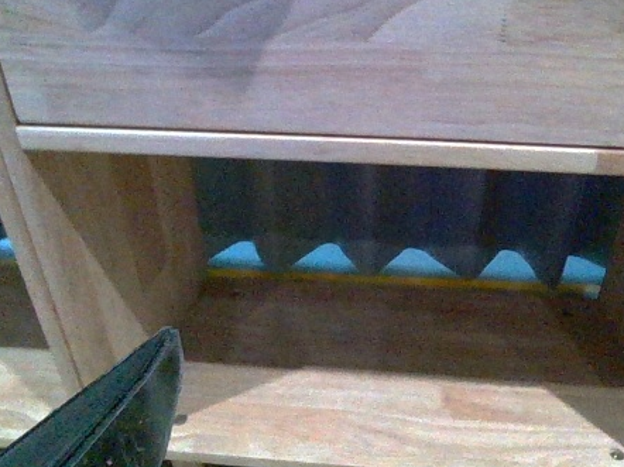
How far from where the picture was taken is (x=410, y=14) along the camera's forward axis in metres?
0.320

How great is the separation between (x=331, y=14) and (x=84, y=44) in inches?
6.36

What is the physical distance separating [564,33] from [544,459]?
1.423 feet

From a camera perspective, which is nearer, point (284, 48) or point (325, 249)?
point (284, 48)

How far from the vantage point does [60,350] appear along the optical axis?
52.4 centimetres

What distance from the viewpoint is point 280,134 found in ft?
1.260

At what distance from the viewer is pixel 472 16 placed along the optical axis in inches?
12.34

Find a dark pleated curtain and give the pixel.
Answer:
[403,210]

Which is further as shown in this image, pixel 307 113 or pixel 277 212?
pixel 277 212

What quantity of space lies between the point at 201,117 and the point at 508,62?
0.203 meters

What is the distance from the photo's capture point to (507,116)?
0.346 metres

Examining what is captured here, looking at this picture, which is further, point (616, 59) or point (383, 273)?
point (383, 273)

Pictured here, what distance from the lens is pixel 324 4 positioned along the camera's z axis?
0.326 meters

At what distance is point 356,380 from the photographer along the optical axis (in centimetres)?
67.0

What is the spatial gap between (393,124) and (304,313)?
18.62 inches

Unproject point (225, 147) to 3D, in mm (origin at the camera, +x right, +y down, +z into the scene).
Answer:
(-59, -59, 391)

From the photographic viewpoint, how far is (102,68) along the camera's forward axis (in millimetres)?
376

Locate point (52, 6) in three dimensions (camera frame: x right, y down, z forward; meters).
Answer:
(-0.160, -0.141, 0.357)
